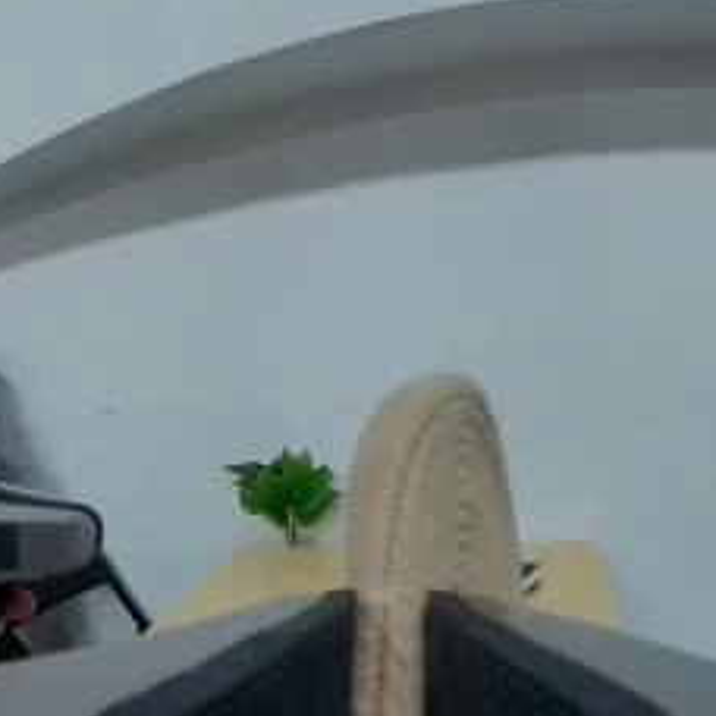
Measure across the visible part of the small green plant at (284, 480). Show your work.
Real size: about 14.0 cm
Opposite edges: (251, 514), (309, 456)
Size in pixels = sqrt((309 - 251)^2 + (514 - 456)^2) = 82 px
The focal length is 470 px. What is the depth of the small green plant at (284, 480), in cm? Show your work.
Distance = focal length * real size / size in pixels = 470 * 14.0 / 82 = 80.2 cm
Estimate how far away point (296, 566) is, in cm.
73.6
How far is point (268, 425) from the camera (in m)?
0.807
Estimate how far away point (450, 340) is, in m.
0.715
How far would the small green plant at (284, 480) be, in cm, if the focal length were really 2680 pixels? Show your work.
Distance = focal length * real size / size in pixels = 2680 * 14.0 / 82 = 457.6 cm
